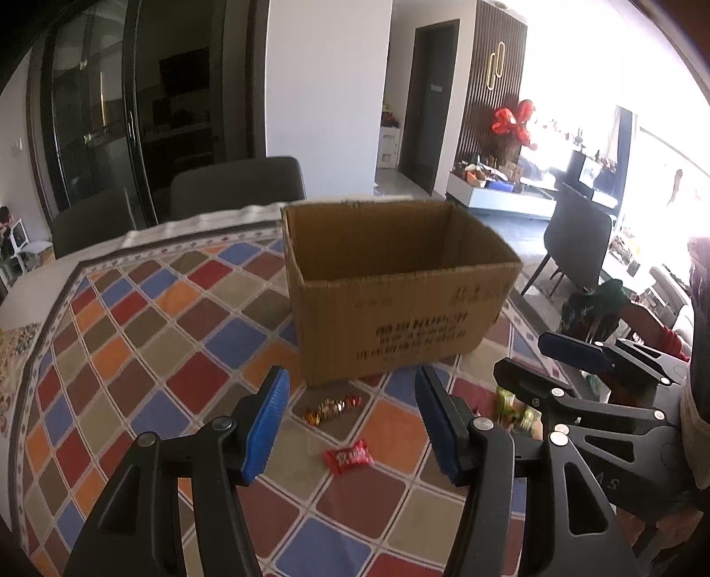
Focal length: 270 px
Weighing the checkered tablecloth seen at x=133, y=346 against the gold-wrapped candy seen at x=332, y=409 for camera distance, the nearer is the gold-wrapped candy.
The additional distance from the camera to the point at x=524, y=252, beyond the green packet seen at x=515, y=410, is 1798 mm.
Along the camera's viewing axis, the open cardboard box seen at x=400, y=302 is 223 mm out.
Between the small red packet seen at x=347, y=457 and the point at x=408, y=70, the greater distance from the camera belongs to the point at x=408, y=70.
The estimated distance from the small red packet seen at x=347, y=457 to the checkered tablecloth seen at x=133, y=346 is 333 mm.
From where the picture was taken, the point at x=476, y=262 is about 320 mm away.
Weighing the point at x=297, y=468 against the point at x=425, y=175 for camera distance, the nearer is the point at x=297, y=468.
The distance from the camera to the point at x=317, y=177 comes out to 1347 mm.
